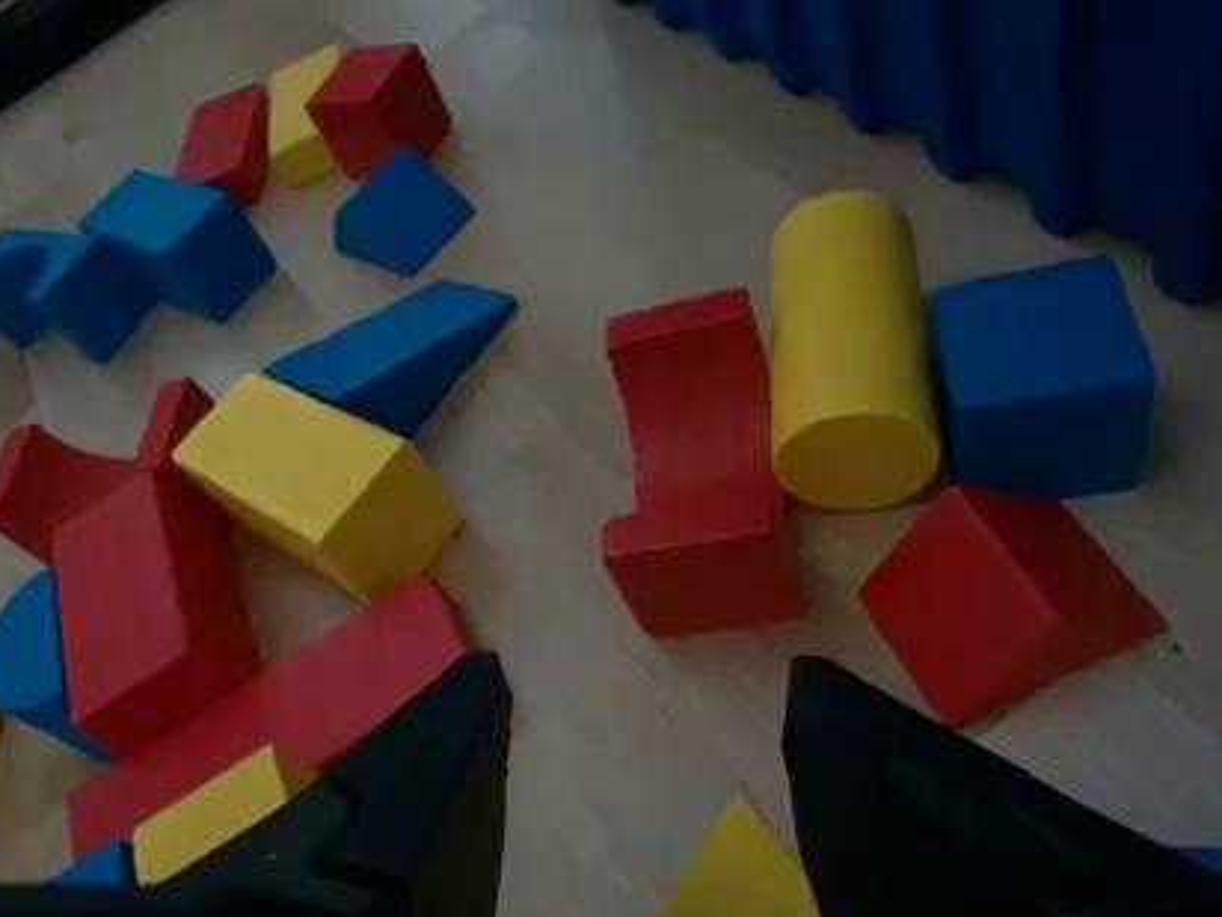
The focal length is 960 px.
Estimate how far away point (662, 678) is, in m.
0.184
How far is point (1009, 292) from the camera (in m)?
0.167
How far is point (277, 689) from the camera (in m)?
0.195
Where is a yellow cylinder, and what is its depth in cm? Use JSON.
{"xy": [849, 336], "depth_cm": 17.4}
